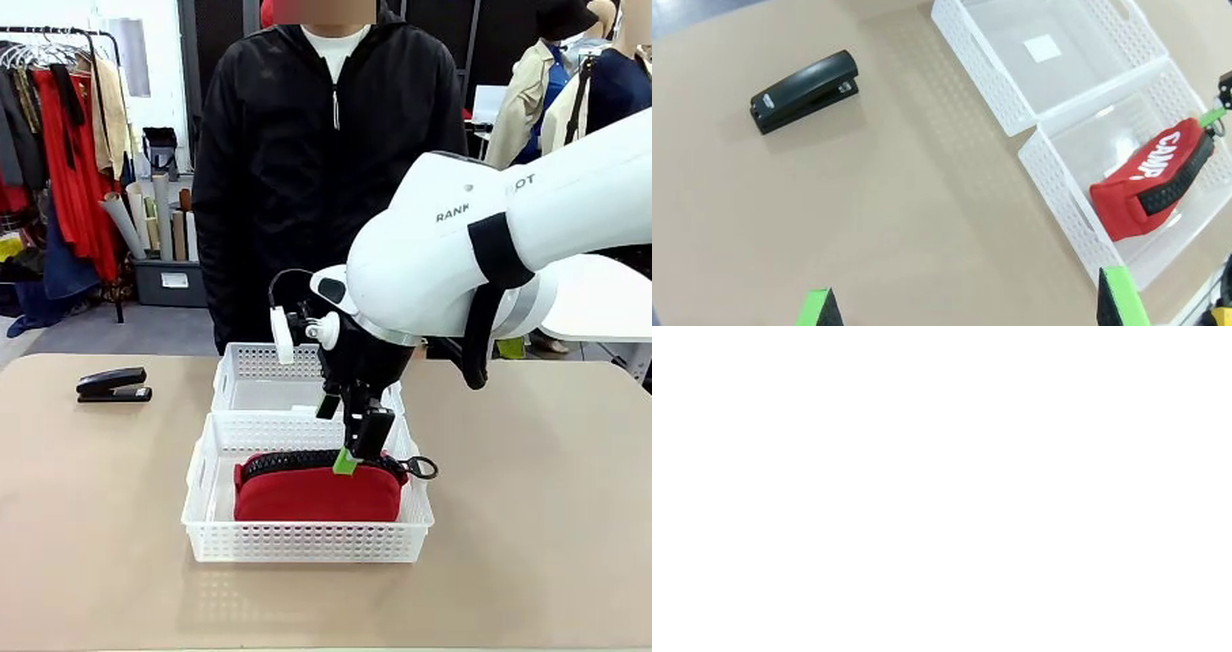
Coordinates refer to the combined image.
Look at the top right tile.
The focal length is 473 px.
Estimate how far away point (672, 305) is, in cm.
38.7
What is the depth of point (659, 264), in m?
0.397
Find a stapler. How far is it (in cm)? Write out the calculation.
Position in the image: (805, 91)
Edge pixels: (751, 115), (857, 68)
Size in the image = sqrt((857 - 751)^2 + (115 - 68)^2) = 116 px
True size: about 11.9 cm
Distance = focal length * true size / size in the image = 473 * 11.9 / 116 = 48.5 cm
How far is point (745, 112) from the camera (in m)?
0.481
